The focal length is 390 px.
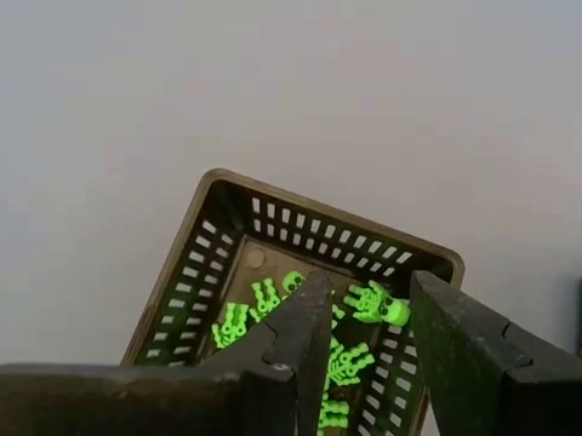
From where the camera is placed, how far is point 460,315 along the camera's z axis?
72mm

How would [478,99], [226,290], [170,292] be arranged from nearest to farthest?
[170,292]
[226,290]
[478,99]

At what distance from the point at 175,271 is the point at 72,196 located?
0.318ft

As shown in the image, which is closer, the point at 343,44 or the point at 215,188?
the point at 215,188

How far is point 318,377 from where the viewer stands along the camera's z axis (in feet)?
0.27

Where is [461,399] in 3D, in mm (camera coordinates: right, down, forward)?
(31, 33, 68)

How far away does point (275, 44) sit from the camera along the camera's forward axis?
0.23 meters

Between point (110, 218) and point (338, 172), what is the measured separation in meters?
0.12

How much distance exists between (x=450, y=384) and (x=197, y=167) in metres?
0.17

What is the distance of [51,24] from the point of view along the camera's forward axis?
235 millimetres

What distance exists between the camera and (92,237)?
8.20 inches

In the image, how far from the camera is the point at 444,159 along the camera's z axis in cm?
21.8

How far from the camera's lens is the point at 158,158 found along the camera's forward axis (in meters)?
0.22

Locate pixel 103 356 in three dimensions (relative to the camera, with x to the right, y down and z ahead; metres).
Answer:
(-0.090, 0.067, 0.196)

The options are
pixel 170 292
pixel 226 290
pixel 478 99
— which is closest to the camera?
pixel 170 292

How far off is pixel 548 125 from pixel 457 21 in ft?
0.28

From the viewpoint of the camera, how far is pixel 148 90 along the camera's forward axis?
8.92 inches

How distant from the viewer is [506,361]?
5.6 cm

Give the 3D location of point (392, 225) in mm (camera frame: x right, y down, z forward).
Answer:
(55, 4, 210)

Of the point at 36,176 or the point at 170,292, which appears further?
the point at 36,176

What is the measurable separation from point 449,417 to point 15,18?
291mm

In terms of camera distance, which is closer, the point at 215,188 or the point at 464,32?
the point at 215,188

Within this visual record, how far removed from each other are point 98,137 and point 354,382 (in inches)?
7.24
